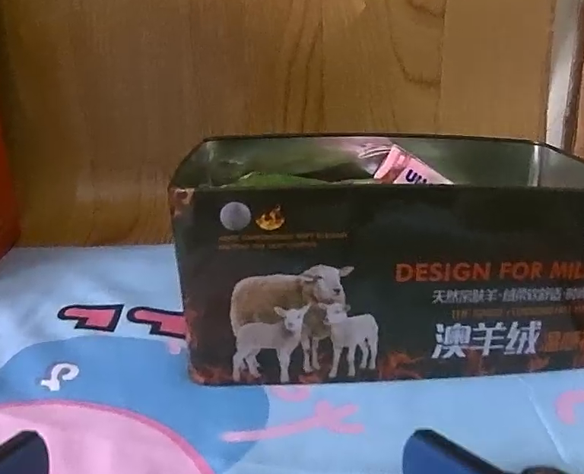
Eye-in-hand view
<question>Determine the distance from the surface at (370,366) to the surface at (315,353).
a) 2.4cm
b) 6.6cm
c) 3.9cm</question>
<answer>a</answer>
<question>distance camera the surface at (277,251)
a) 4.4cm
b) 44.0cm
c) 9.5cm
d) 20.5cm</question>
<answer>d</answer>
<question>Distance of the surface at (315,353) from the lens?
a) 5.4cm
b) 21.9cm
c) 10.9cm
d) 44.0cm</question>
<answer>b</answer>
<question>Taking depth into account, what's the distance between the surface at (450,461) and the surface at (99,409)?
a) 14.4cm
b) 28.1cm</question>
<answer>a</answer>
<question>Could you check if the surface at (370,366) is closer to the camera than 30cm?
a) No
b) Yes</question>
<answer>b</answer>
